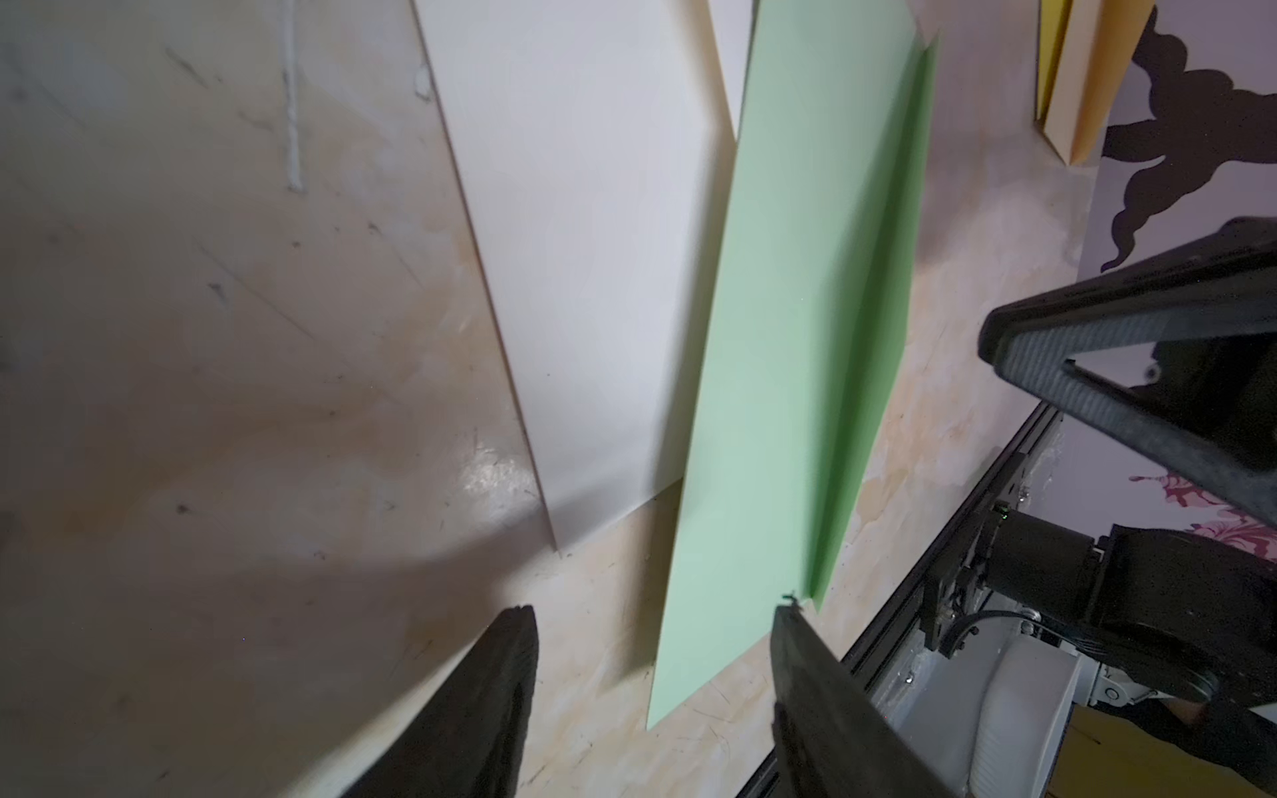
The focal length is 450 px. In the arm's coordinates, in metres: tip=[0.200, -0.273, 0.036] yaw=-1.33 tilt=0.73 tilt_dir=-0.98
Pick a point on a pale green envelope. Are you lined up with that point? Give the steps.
Pale green envelope: at (805, 347)
Where the gripper would land, going straight down: (578, 572)
Offset right in the picture ≈ 0.080 m
Offset up in the picture ≈ 0.047 m
Picture right, in the arm's axes = (cos(yaw), sin(yaw)) = (cos(-1.33), sin(-1.33)) = (0.238, -0.971)
Picture up, in the arm's axes = (-sin(yaw), cos(yaw)) = (0.971, 0.238)
Move = offset right × picture right + offset up × picture up = 0.080 × (0.238, -0.971) + 0.047 × (0.971, 0.238) = (0.065, -0.066) m
Target = tip + move = (0.200, -0.273) + (0.065, -0.066) = (0.265, -0.339) m
Distance to move = √(0.065² + (-0.066)²) = 0.093 m
Lined up (within 0.02 m)? 0.093 ≥ 0.02, so no
